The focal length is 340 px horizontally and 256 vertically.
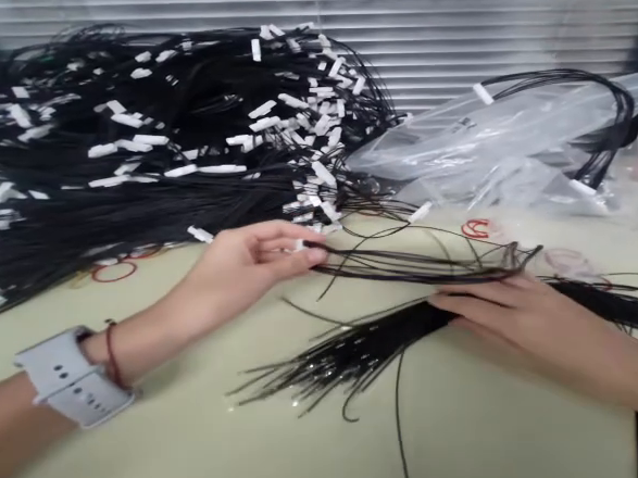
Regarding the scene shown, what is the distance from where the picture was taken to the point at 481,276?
0.207m

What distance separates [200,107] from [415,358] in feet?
1.267

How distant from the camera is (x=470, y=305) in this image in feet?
0.763

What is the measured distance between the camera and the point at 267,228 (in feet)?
0.845

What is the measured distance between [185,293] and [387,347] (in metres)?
0.144

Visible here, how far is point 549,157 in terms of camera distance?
0.338 metres

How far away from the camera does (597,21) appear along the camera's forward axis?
1.696ft

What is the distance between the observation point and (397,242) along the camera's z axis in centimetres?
35.9

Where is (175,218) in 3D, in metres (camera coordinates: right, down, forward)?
(-0.142, -0.030, 0.369)

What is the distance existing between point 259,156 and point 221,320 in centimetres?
22.3

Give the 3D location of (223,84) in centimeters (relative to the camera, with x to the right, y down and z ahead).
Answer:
(-11.0, -24.0, 39.1)

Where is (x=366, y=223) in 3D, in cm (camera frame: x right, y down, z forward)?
(5.7, -2.4, 39.8)

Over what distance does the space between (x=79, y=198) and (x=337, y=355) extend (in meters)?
0.315

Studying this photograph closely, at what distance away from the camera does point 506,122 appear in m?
0.321

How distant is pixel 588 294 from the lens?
0.859ft

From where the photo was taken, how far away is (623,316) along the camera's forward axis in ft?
0.808
